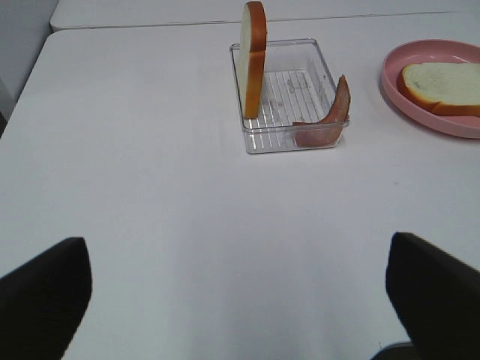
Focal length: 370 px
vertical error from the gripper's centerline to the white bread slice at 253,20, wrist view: 75 millimeters up
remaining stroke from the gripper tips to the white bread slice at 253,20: 378 millimeters
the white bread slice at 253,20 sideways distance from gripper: 24 millimeters right
